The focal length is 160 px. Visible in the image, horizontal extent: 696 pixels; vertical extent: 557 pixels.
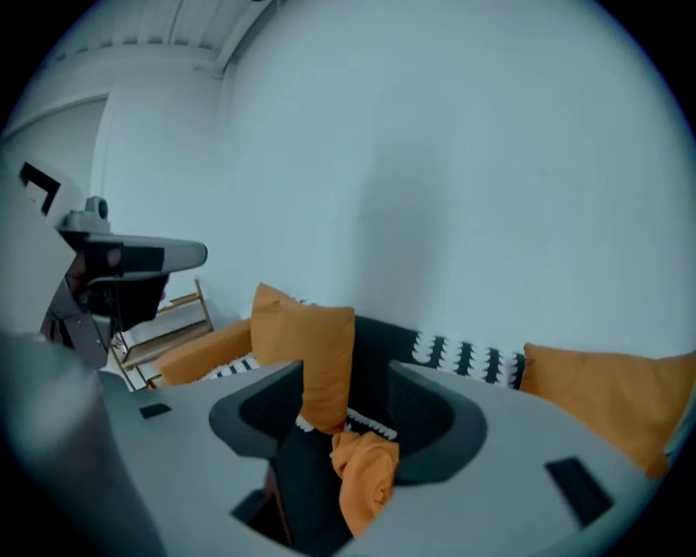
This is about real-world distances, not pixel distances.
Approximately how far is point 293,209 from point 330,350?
0.487 m

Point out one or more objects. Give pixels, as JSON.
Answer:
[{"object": "cloth", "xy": [364, 479]}]

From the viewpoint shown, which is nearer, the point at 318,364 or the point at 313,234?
the point at 318,364

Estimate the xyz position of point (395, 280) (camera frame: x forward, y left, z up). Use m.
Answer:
(0.394, -0.114, -0.004)

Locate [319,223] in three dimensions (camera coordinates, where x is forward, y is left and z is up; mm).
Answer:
(495, 93, 173)

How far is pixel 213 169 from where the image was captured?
869mm

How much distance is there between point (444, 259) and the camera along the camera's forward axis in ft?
1.023

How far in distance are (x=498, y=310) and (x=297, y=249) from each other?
0.623 meters

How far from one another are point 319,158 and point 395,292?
17.46 inches

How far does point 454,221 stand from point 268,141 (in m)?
0.767

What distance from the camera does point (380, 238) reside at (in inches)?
15.31

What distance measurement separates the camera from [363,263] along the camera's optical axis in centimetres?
43.6

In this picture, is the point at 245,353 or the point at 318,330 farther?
the point at 245,353

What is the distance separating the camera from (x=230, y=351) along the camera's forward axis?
2.025ft

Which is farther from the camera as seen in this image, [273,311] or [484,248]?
[273,311]

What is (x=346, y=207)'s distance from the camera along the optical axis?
41.9cm

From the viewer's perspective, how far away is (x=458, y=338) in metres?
0.327

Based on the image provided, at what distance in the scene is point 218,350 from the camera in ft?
1.882
